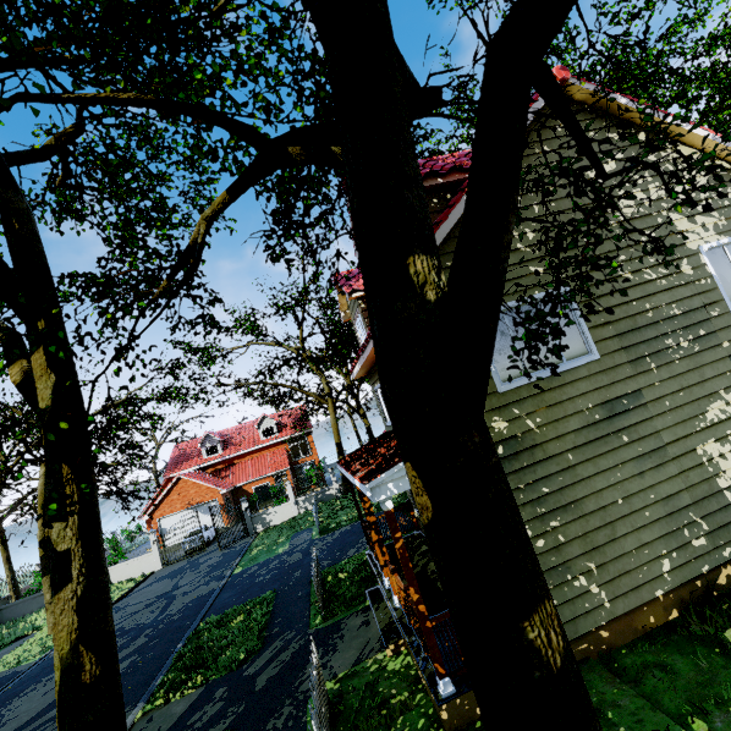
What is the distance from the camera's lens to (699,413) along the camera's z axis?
675 cm

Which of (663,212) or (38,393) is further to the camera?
(663,212)

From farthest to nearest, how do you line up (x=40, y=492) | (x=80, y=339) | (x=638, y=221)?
1. (x=40, y=492)
2. (x=638, y=221)
3. (x=80, y=339)

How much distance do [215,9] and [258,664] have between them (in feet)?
40.9

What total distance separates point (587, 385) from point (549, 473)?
1660mm

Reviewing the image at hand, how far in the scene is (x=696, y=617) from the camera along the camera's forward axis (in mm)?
5842

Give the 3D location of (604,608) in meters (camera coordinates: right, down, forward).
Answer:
(3.61, 3.66, 5.88)

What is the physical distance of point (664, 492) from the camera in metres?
6.37

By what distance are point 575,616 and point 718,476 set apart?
350cm

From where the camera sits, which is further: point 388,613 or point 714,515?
point 388,613

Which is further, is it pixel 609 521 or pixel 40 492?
pixel 40 492

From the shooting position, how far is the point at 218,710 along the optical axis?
7.96 metres

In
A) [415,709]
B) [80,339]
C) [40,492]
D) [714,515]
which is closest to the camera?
[80,339]

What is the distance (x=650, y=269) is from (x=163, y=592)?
943 inches

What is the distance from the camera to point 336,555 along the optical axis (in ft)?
50.5

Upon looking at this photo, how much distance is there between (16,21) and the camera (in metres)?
4.61

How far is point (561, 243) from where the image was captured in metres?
3.61

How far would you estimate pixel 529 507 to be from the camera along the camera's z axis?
6043mm

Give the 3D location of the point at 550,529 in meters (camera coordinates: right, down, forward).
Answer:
(2.87, 2.54, 6.02)

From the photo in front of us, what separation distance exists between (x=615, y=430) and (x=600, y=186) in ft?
13.5

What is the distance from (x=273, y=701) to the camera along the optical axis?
7617 mm

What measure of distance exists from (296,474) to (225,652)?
3244 cm

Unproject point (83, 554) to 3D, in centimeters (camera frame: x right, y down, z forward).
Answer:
(-420, 282, 594)
